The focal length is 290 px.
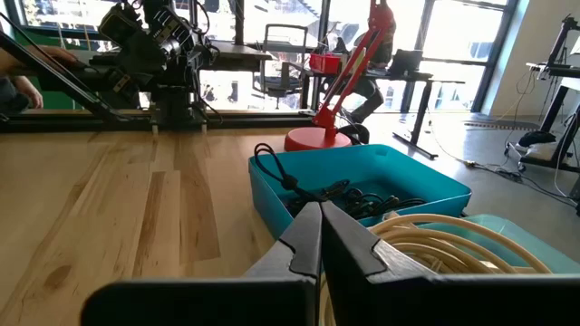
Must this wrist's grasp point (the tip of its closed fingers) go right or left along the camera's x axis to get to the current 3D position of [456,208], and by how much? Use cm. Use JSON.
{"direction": "right", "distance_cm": 19.2}

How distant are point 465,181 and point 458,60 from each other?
2.60 m

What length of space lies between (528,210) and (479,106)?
125.26 inches

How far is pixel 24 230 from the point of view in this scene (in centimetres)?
33.3

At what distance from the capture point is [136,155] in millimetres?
542

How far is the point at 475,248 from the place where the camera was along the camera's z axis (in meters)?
0.22

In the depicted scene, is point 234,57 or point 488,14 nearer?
point 234,57

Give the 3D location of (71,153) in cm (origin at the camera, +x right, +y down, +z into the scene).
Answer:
(-40.5, -1.8, 52.3)

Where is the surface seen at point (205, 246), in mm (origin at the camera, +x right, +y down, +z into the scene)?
(-104, 96, 337)

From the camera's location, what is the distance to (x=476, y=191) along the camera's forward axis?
2.52 meters

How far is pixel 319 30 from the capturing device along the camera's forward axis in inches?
140.70

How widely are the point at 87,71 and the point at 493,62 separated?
17.953 ft

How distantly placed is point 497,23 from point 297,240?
5644 mm

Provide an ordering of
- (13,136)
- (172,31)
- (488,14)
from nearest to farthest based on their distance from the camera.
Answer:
(172,31)
(13,136)
(488,14)

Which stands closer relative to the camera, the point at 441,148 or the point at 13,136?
the point at 13,136

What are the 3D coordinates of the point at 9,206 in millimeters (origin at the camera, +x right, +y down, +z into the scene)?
(-364, 56, 369)

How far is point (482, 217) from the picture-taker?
1.077ft

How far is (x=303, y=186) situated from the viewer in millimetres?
469

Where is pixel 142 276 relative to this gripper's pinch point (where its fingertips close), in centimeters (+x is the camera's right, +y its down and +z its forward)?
(-16.3, 9.5, 18.0)

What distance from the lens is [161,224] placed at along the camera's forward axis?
0.37 metres

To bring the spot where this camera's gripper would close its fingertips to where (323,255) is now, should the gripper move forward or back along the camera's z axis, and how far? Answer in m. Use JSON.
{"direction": "back", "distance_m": 0.019}

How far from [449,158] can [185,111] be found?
3210mm

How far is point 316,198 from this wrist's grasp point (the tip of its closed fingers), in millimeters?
292

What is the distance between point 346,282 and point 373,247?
1.1 centimetres

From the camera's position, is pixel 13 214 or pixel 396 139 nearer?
pixel 13 214

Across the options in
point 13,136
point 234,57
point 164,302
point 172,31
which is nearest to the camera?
point 164,302

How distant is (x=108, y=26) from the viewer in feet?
1.56
